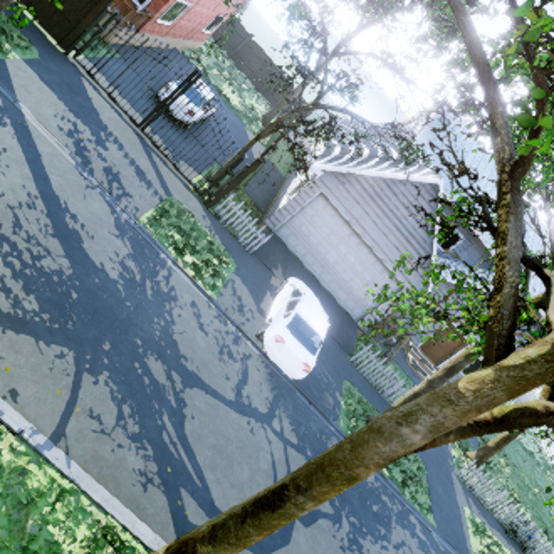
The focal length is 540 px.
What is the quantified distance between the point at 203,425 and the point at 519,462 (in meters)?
25.4

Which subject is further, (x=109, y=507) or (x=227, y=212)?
(x=227, y=212)

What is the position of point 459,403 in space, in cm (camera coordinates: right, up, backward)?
(181, -123, -525)

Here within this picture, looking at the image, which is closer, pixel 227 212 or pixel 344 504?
pixel 344 504

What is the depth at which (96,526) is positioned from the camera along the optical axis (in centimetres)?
856

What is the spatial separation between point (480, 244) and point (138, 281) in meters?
20.4

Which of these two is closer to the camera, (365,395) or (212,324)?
(212,324)

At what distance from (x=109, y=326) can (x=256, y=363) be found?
4778 millimetres

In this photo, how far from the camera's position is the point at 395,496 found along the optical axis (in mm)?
16659

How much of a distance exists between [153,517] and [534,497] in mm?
25186

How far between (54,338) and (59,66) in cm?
1028

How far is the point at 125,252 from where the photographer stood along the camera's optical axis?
13472 millimetres

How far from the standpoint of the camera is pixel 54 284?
36.0ft

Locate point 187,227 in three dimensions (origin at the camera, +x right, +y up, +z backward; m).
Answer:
(-2.64, 1.58, -16.69)

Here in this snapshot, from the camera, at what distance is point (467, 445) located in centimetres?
2479

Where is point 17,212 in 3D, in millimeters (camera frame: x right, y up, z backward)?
(-5141, 1365, -11398)

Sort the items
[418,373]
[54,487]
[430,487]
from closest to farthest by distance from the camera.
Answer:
1. [54,487]
2. [430,487]
3. [418,373]

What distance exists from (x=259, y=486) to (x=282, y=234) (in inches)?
421

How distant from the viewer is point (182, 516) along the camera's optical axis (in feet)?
32.6

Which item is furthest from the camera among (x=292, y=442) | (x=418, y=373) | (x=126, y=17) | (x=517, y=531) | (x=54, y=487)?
(x=418, y=373)

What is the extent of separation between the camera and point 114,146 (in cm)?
1625

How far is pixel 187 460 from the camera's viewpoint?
10.8 metres

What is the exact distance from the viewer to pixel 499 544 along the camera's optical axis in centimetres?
2042
